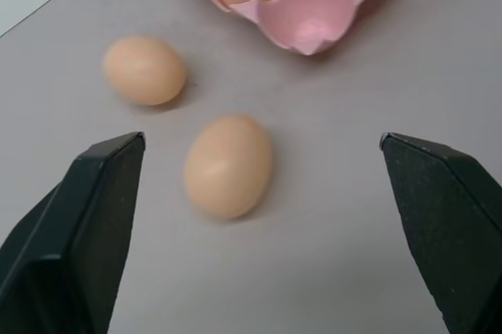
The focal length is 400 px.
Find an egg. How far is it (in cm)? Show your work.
Pixel: (229, 163)
Edges: (206, 213), (253, 119)
Apparent size = sqrt((253 - 206)^2 + (213 - 119)^2) = 105 px
Actual size ≈ 4.6 cm
Depth = focal length * actual size / apparent size = 400 * 4.6 / 105 = 17.5 cm
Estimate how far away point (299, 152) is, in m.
0.190
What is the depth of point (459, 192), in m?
0.071
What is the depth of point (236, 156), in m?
0.164
